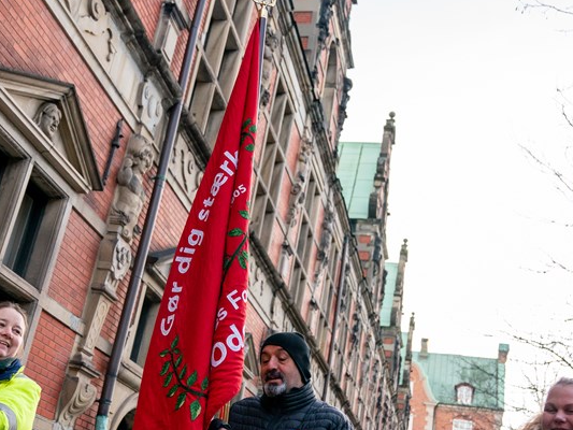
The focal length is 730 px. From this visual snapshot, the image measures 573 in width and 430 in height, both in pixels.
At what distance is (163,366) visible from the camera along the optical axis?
4.11 m

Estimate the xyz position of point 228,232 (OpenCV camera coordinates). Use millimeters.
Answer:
(-357, 110, 4476)

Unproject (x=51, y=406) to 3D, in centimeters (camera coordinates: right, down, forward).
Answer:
(-230, 187, 700)

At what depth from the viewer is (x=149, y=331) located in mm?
9669

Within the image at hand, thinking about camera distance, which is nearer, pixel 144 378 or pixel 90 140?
pixel 144 378

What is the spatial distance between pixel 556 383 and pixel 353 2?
68.3ft

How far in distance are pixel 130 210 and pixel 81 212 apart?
0.78 metres

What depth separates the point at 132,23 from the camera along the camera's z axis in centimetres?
817

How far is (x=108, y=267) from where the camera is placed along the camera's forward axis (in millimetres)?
7796

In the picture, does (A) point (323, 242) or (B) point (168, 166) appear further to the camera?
(A) point (323, 242)

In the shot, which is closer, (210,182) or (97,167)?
(210,182)

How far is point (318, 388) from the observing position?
825 inches

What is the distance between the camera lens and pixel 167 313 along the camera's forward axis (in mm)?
4308

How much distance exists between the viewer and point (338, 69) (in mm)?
20741

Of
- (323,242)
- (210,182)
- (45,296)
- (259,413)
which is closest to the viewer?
(259,413)

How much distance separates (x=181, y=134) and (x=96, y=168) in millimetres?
2507

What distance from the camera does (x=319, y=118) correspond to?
17756 millimetres

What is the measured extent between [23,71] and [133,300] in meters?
3.10

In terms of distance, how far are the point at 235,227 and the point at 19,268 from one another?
3.27 meters

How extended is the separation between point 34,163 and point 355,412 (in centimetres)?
2361

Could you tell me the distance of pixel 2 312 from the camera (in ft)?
10.6

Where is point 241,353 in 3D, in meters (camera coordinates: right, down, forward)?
(-0.26, 0.79, 4.14)

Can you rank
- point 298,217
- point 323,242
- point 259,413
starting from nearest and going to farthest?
point 259,413 → point 298,217 → point 323,242
